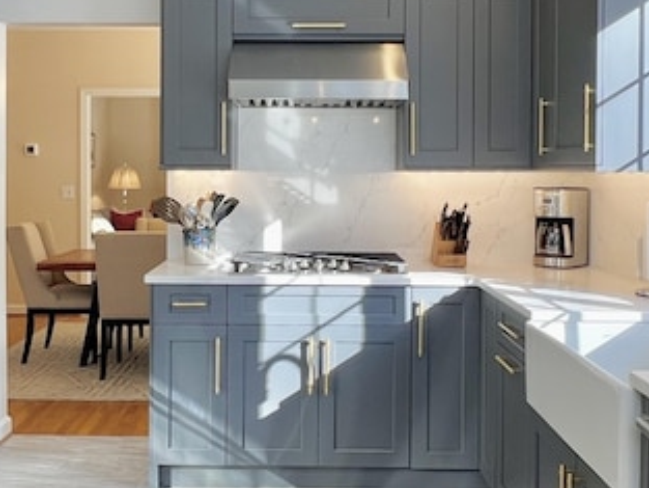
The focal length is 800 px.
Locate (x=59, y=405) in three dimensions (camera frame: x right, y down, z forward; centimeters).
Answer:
(-152, 92, 452)

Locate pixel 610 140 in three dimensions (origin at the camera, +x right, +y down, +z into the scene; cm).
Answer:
(102, -38, 293)

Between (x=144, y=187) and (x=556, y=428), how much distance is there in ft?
21.1

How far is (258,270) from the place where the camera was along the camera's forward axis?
343cm

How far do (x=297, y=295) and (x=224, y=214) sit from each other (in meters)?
0.61

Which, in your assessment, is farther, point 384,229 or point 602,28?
point 384,229

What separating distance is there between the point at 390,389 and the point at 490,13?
5.67 feet

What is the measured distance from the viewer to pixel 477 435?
343 centimetres

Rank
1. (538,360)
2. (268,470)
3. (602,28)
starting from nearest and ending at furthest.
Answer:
(538,360), (602,28), (268,470)

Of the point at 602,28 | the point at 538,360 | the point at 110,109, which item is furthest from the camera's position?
the point at 110,109

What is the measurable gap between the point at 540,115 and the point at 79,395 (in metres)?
3.08

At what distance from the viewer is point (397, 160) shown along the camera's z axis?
12.4ft

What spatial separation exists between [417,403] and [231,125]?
1.46 metres

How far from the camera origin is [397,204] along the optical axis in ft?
12.9

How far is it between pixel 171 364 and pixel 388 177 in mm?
1394

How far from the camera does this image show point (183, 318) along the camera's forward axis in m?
3.32

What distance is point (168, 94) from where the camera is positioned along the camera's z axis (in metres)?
3.52

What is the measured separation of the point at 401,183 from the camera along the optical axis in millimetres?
3927

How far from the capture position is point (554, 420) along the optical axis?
7.10ft

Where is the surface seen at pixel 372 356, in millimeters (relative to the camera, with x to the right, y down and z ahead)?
(192, 461, 3376)

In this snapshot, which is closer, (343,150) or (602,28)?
(602,28)

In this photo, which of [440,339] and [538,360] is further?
[440,339]

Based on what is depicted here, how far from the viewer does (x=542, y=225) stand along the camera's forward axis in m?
3.70
